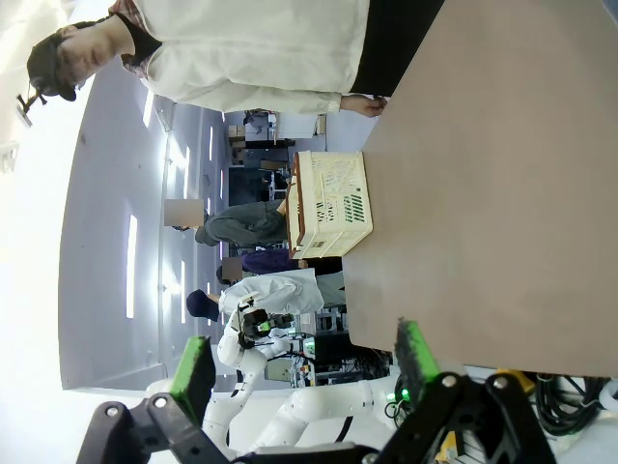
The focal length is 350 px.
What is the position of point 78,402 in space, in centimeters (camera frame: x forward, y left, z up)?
(170.0, 146.0, -103.0)

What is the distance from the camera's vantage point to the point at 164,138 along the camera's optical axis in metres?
4.439

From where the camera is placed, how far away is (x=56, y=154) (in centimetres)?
205.2

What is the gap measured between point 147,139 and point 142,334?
2.288 m

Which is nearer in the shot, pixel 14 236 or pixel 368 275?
pixel 368 275

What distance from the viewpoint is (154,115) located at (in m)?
3.998

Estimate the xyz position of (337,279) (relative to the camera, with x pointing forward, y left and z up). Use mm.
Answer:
(2263, -181, -262)

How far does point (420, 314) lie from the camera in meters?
0.684

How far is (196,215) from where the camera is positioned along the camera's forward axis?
2336 millimetres

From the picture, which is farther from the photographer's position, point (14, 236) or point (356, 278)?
point (14, 236)

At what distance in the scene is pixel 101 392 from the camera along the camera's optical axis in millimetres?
1856

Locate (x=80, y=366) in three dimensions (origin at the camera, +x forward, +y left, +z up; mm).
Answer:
(2060, 1676, -931)

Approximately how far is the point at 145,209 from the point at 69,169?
1714 mm

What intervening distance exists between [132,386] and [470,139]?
3504 mm

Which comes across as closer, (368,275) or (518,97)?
(518,97)

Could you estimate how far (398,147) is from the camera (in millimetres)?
758

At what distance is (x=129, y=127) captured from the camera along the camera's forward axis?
3287 millimetres

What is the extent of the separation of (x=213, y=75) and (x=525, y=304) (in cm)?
81.7

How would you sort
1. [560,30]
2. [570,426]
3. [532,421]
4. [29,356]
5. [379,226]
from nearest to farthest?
[532,421]
[560,30]
[570,426]
[379,226]
[29,356]

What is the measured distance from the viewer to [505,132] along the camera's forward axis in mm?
397

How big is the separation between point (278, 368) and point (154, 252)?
2.043 meters

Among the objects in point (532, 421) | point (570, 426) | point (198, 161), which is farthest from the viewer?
point (198, 161)

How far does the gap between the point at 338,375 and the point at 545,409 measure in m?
3.388
